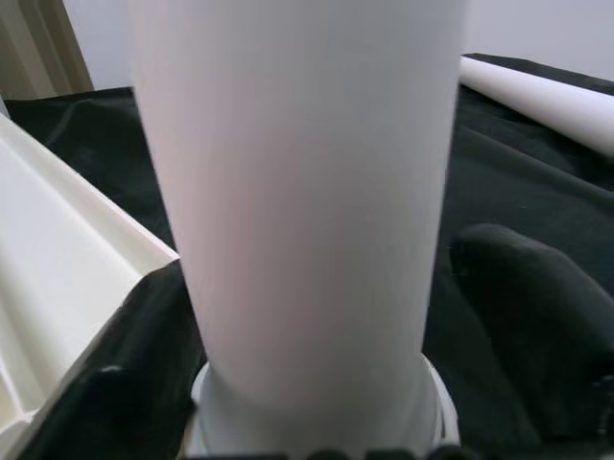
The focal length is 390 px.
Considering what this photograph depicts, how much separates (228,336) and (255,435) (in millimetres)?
20

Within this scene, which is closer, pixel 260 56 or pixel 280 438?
pixel 260 56

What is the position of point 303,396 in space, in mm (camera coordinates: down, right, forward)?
(27, -1, 61)

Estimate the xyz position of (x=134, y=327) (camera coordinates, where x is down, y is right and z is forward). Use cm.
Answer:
(1.7, -2.8, 6.4)

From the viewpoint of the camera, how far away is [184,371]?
0.214 ft

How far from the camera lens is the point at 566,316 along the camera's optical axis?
2.50 inches

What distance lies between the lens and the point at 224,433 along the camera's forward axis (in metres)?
0.07

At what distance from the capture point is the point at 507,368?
68mm

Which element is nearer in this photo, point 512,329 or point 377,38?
point 377,38

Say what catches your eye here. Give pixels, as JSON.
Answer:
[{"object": "leg", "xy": [296, 191]}]

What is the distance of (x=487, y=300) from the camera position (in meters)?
0.08

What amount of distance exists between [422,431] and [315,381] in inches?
0.98

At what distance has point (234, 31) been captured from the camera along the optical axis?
0.132 ft

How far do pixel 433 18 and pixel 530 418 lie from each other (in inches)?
2.56

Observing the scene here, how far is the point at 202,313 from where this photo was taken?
63mm

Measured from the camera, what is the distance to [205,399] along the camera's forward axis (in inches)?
2.79

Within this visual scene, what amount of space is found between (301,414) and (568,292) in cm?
4.9
